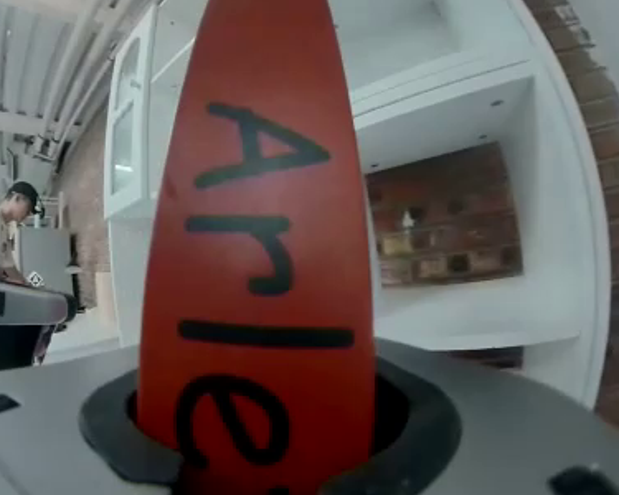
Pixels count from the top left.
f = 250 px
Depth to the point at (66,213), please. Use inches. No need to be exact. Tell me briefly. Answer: Approximately 85 in.
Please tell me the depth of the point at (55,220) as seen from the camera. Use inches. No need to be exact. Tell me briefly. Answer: The point at (55,220) sits about 88 in away.
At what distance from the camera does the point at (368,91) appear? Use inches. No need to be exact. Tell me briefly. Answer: Looks like 10 in.
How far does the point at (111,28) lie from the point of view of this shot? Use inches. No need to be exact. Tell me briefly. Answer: I'd say 33 in.
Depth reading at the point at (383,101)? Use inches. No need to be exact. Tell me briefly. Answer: 10 in, roughly.
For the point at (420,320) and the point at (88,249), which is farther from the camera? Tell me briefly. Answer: It's the point at (88,249).
